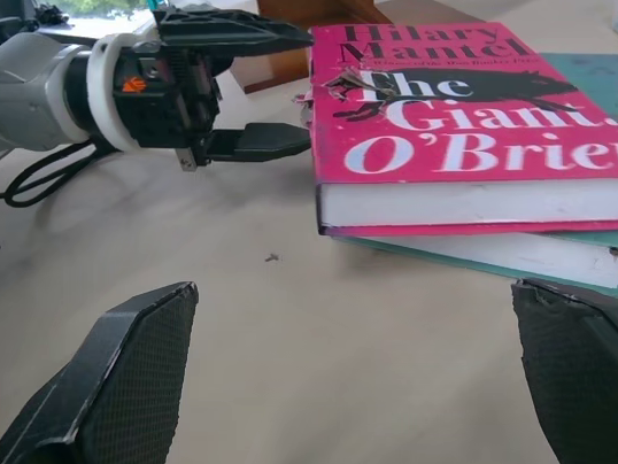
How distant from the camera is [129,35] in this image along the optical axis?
0.26 m

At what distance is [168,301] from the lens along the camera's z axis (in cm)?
8.6

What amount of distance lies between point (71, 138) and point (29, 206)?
5.42 inches

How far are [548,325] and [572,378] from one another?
1.2cm

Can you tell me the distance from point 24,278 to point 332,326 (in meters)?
0.22

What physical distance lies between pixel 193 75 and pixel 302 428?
0.634 ft

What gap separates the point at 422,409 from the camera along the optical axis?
18.8 cm

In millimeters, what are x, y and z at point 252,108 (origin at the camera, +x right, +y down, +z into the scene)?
(-57, -123, 453)

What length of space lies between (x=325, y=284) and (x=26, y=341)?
6.92 inches

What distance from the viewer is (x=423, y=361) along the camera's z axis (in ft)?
0.68

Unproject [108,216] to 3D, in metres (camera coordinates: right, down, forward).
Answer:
(-0.152, -0.012, 0.341)

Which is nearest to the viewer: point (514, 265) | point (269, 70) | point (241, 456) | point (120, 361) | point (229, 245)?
point (120, 361)

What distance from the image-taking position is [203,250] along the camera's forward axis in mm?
294

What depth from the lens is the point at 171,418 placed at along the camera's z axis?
83 mm

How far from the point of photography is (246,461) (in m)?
0.18

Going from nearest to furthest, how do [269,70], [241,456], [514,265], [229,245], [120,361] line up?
[120,361], [241,456], [514,265], [229,245], [269,70]

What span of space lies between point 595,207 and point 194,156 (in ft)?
0.71

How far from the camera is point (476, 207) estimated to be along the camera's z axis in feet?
0.69

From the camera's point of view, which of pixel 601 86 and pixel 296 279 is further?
pixel 601 86

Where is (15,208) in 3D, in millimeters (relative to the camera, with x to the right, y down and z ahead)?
(-244, -19, 371)

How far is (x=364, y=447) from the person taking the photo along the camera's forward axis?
0.18 m

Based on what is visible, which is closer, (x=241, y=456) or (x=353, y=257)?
(x=241, y=456)

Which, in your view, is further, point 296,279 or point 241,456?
point 296,279
